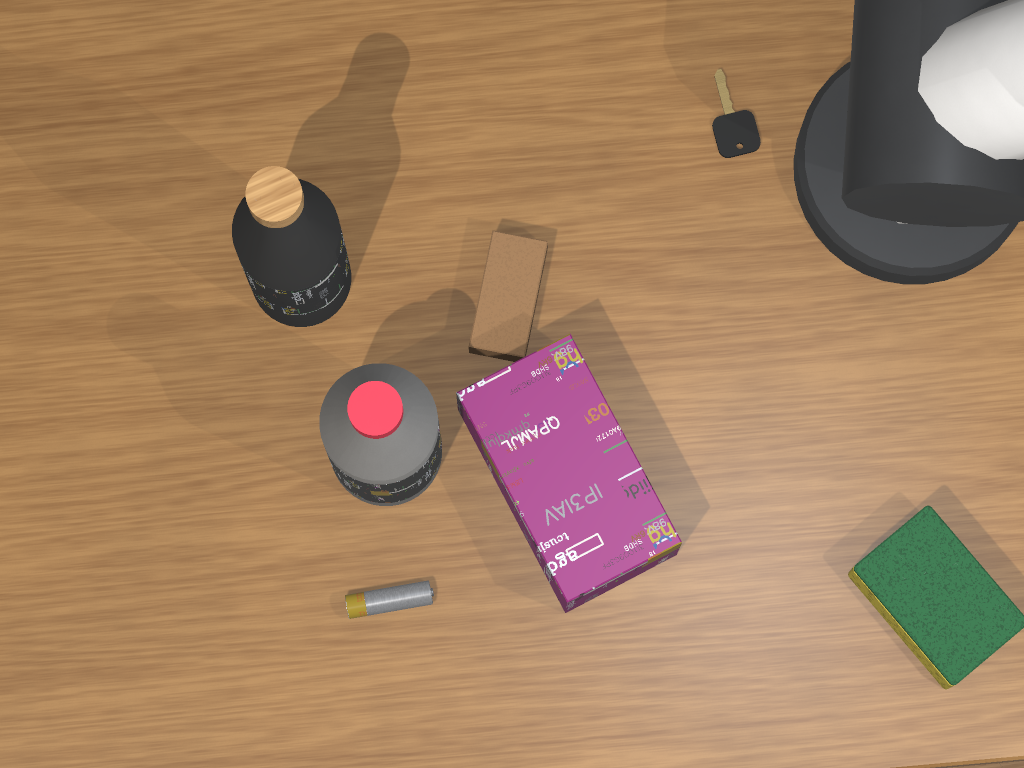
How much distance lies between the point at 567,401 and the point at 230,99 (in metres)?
0.287

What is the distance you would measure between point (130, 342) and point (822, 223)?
0.415m

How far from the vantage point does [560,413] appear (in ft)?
6.263

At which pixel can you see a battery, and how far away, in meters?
(389,599), 1.944 meters

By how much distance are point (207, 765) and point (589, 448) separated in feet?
0.955

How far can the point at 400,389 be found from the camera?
1841 mm

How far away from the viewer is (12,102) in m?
2.007

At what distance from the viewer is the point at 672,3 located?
201.7 cm

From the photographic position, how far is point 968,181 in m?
1.774

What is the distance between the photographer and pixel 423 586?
1947mm

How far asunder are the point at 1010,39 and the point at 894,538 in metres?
0.341

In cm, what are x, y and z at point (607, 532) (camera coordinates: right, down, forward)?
(5.4, 8.4, 189.8)

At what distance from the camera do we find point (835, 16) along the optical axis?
6.612 feet

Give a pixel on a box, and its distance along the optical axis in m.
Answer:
(508, 296), 1.964 m

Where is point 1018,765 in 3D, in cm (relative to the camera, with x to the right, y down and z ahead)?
(40.4, 30.4, 266.5)

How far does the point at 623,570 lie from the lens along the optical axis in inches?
74.59

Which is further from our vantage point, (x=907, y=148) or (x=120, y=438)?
(x=120, y=438)
